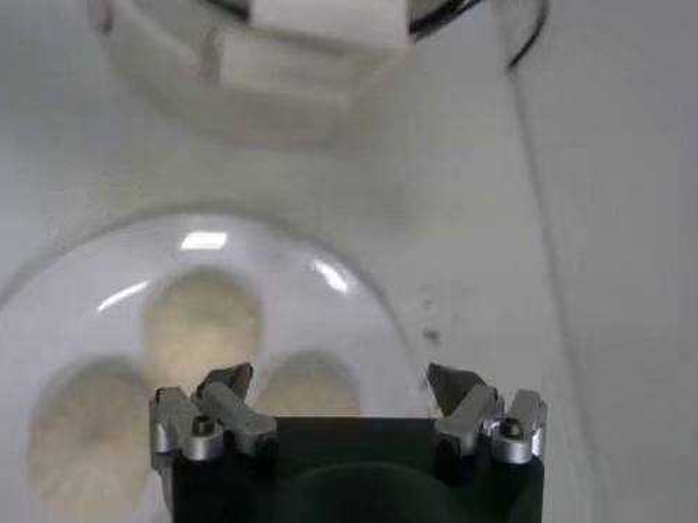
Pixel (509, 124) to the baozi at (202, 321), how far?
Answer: 40.7 cm
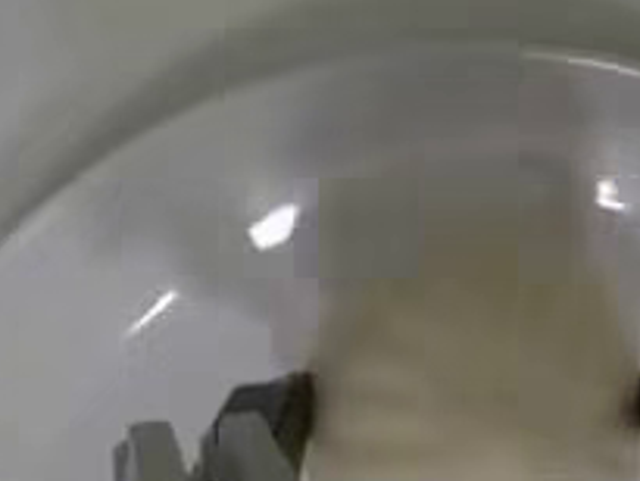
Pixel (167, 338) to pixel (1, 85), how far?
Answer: 7.9 cm
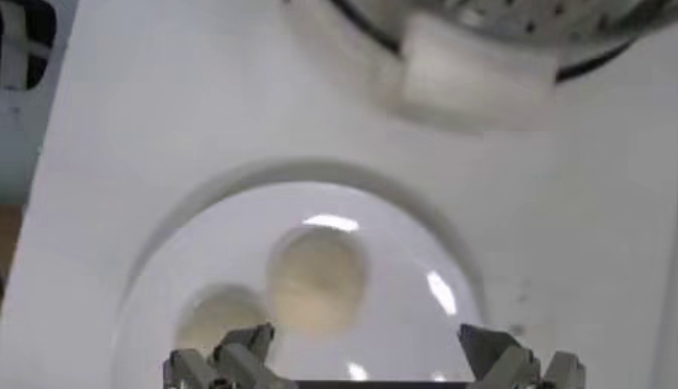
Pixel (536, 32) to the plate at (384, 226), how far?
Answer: 19.3 cm
